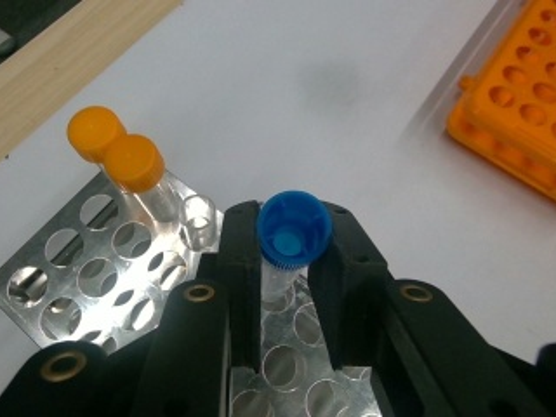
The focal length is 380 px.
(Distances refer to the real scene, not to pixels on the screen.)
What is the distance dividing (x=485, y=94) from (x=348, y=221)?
8.55 inches

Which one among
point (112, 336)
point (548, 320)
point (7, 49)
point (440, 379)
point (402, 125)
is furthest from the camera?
point (7, 49)

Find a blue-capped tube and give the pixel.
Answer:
(287, 238)

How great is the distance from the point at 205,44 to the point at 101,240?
0.21m

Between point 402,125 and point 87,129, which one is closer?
point 87,129

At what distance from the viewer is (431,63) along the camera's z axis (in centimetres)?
33.2

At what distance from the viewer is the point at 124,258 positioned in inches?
7.01

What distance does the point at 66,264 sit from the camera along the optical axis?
0.570ft

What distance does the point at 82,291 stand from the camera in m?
0.17

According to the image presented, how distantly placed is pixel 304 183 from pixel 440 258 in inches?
4.23

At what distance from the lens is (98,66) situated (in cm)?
32.9

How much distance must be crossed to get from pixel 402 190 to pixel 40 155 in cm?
27.3

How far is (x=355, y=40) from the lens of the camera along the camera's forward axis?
33.4 cm

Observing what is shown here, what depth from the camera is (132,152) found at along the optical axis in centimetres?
14.0

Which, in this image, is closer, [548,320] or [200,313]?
[200,313]

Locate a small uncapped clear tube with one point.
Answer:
(198,216)

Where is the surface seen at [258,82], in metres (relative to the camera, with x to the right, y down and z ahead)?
(-0.017, -0.104, 0.310)

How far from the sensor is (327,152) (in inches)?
11.50

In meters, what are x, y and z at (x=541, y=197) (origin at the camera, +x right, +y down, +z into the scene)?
(0.196, -0.008, 0.295)
